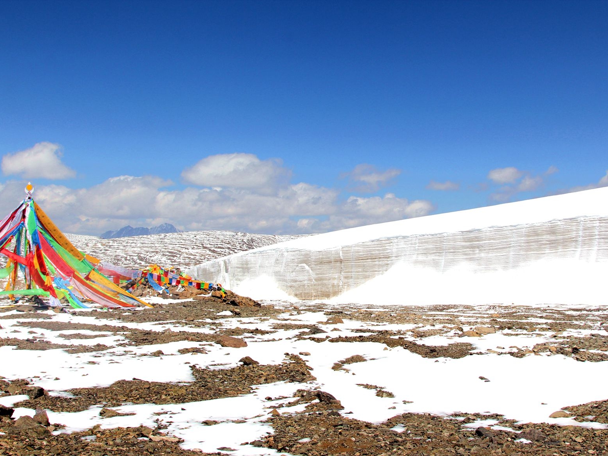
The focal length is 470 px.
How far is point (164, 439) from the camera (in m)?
3.527
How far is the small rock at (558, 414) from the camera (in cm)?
403.1
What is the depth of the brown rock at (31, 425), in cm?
352.1
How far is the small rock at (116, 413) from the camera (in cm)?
413.7
